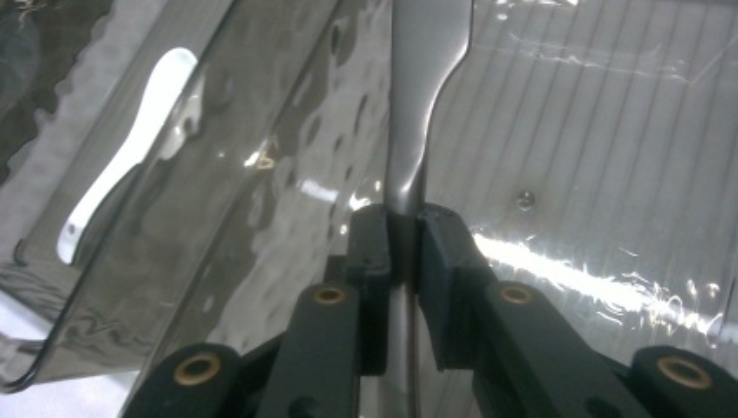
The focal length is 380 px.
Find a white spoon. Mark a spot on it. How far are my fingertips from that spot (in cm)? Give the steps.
Where the fingertips would meet: pixel (398, 238), depth ≈ 11.2 cm
White spoon: pixel (131, 157), depth ≈ 20.7 cm
Forward = object depth − fingertip depth = 20.7 − 11.2 = 9.5 cm
Right of the fingertips ≈ -13.9 cm
Down from the fingertips ≈ -3.7 cm
Straight-line distance = √(forward² + right² + down²) = √(9.5² + (-13.9)² + (-3.7)²) = 17.2 cm
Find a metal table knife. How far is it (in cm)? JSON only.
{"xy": [427, 53], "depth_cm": 8.3}
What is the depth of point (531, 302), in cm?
6.5
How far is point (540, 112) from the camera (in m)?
0.174
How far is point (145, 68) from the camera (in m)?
0.247
